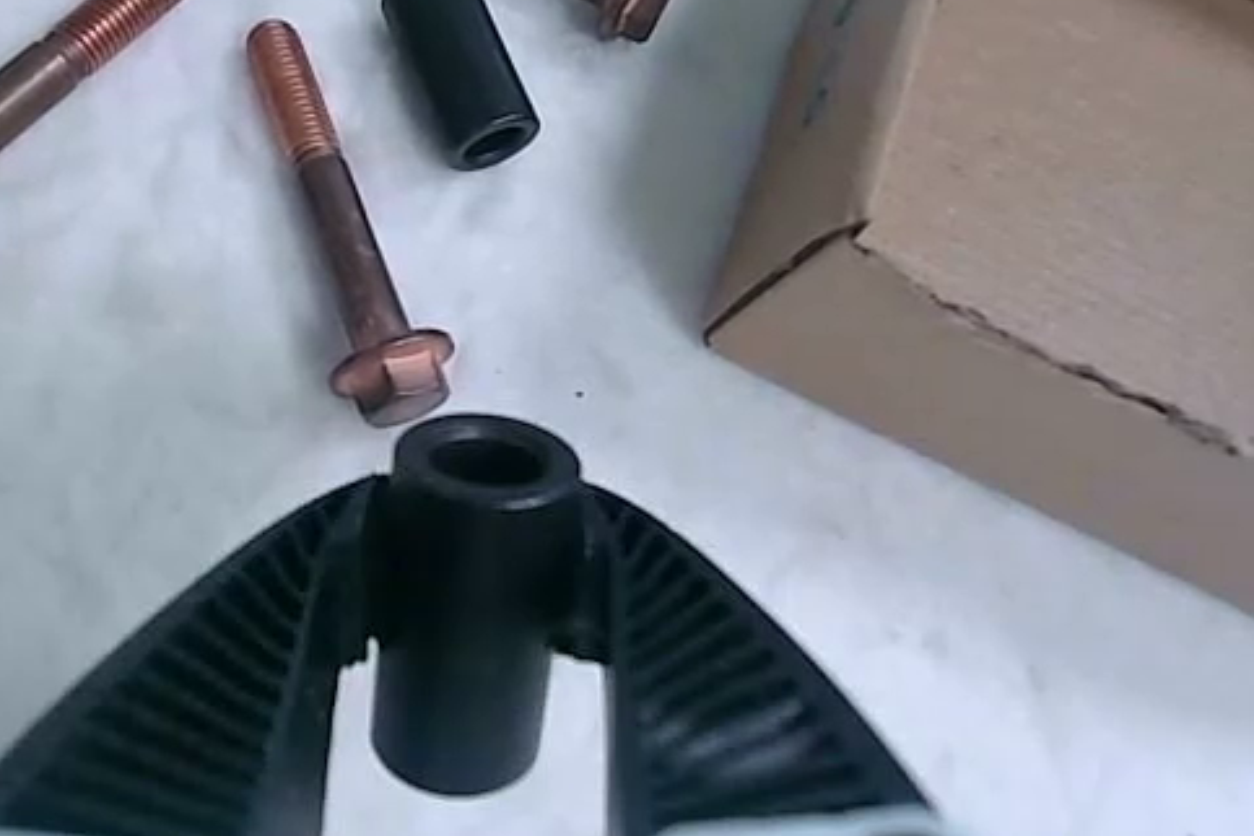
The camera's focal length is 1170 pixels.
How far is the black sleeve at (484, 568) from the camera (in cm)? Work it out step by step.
True size ≈ 4.2 cm
Edge pixels: (478, 415), (493, 794)
Size in the image = √((493 - 478)² + (794 - 415)²) = 379 px
Distance from the camera = focal length × true size / size in the image = 1170 × 4.2 / 379 = 13.0 cm
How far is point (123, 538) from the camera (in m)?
0.176
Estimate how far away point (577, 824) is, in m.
0.179
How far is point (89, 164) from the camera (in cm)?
19.4
